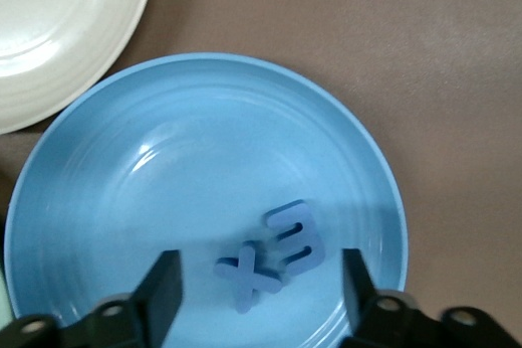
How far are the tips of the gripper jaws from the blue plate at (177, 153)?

8.0 centimetres

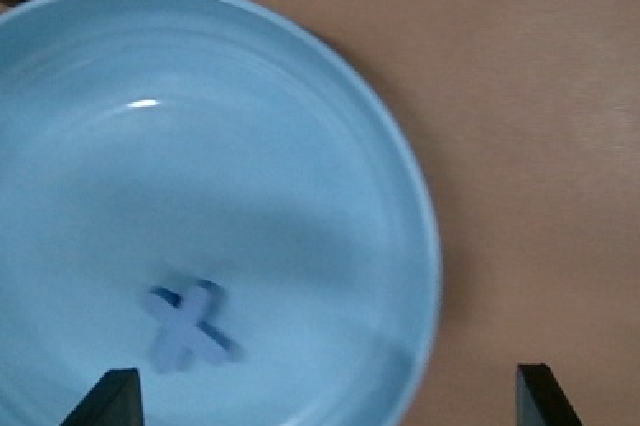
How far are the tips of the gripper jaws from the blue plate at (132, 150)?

12.0 centimetres

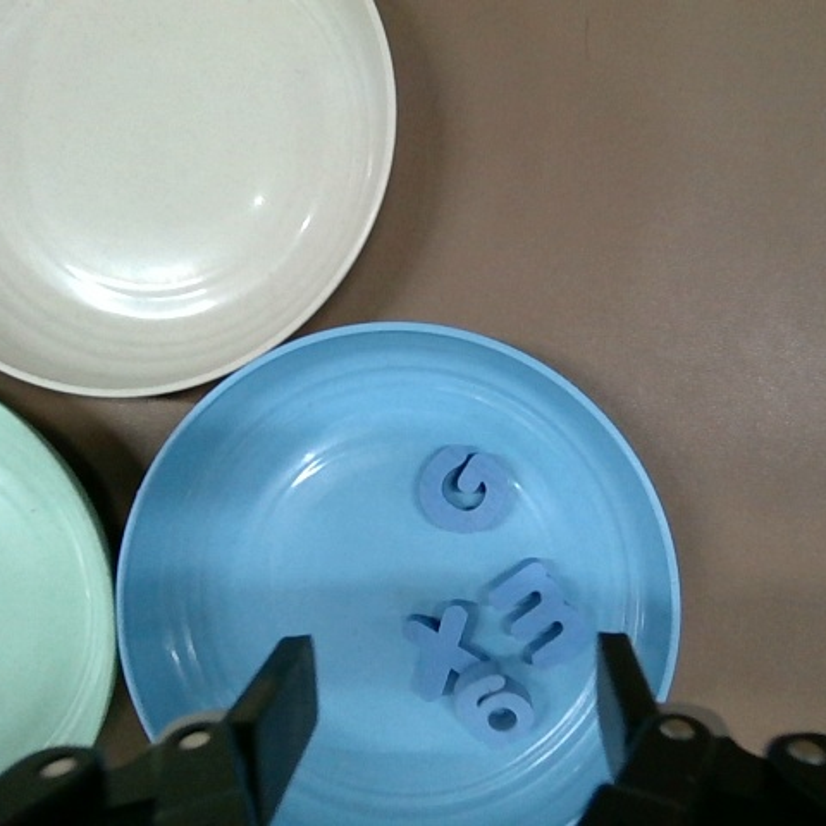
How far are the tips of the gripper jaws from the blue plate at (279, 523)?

11.9 centimetres

